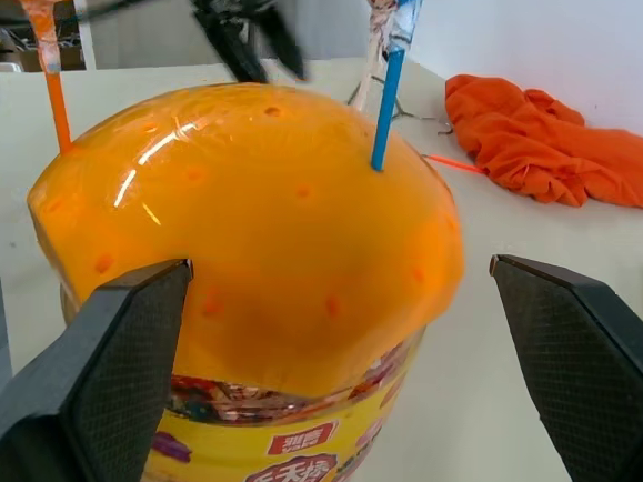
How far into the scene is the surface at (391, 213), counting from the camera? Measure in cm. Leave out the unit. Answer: 12.1
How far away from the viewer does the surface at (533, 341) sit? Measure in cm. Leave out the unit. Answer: 8.7
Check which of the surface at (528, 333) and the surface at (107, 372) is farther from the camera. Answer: surface at (528, 333)
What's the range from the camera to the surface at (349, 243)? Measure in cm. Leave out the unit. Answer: 11.2
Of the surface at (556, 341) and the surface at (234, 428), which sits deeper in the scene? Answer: surface at (234, 428)
